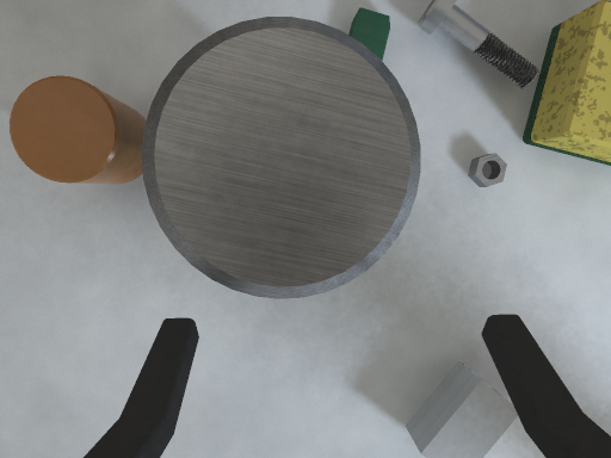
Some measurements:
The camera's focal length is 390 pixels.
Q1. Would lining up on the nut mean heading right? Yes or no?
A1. yes

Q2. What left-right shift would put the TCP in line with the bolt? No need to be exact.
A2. 8 cm to the right

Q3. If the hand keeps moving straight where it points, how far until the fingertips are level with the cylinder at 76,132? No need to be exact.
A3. 7 cm

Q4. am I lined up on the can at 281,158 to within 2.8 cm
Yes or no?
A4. no

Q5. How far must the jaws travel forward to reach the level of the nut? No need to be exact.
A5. 12 cm

